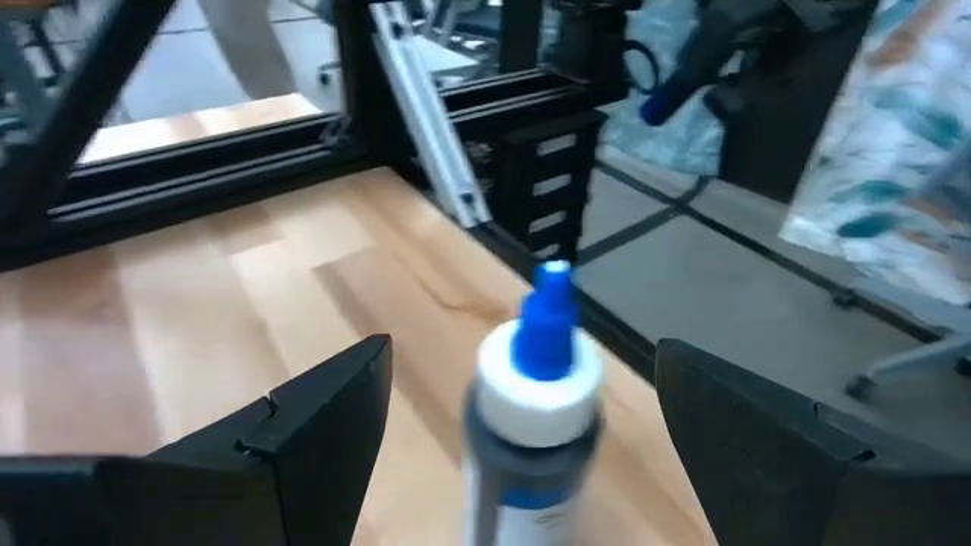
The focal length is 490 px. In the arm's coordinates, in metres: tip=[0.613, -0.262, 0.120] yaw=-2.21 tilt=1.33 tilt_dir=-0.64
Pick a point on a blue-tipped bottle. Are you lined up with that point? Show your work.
Blue-tipped bottle: at (530, 402)
Going straight down, the gripper lands at: (534, 363)
Error right in the image ≈ -0.001 m
Error up in the image ≈ -0.010 m
Image right, in the arm's axes = (cos(yaw), sin(yaw)) = (cos(-2.21), sin(-2.21)) = (-0.597, -0.803)
Image up, in the arm's axes = (-sin(yaw), cos(yaw)) = (0.803, -0.597)
Move = error right × image right + error up × image up = -0.001 × (-0.597, -0.803) + (-0.010) × (0.803, -0.597) = (-0.007, 0.007) m
Goal = tip + move = (0.613, -0.262) + (-0.007, 0.007) = (0.606, -0.255) m
Length of the move = √((-0.007)² + 0.007²) = 0.010 m
Lined up (within 0.02 m)? 0.010 < 0.02, so yes
